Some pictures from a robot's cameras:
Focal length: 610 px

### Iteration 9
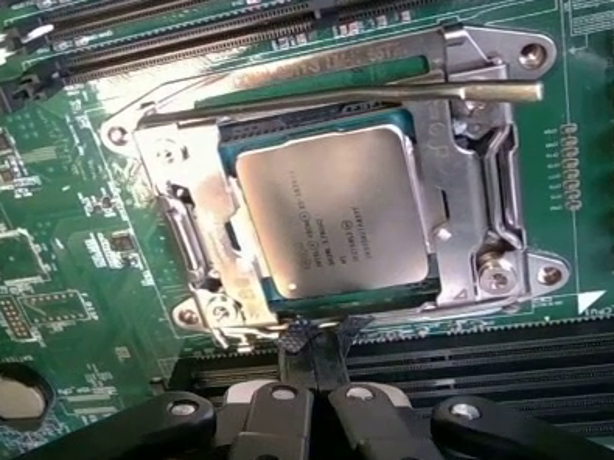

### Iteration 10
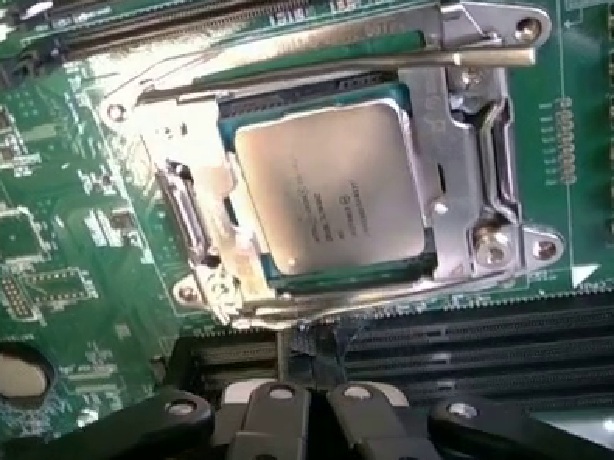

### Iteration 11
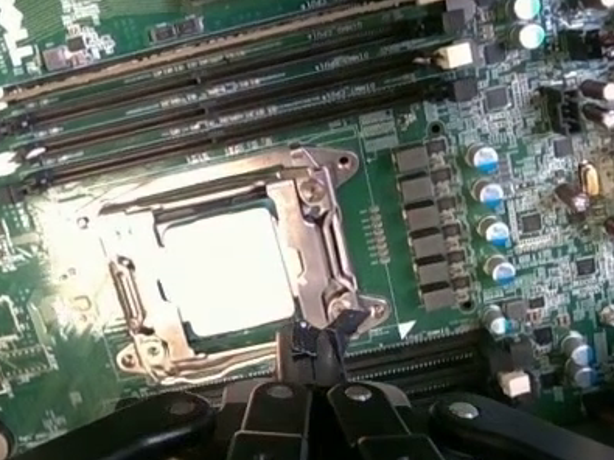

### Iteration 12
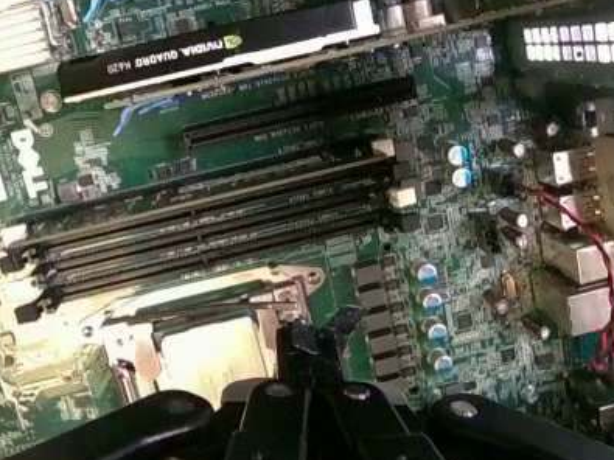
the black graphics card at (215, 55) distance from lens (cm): 16.3

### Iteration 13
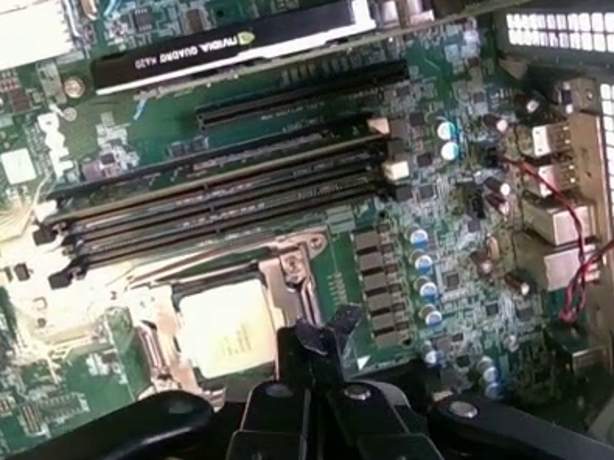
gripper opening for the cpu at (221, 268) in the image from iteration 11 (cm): 4.3
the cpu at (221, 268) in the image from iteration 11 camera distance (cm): 21.1
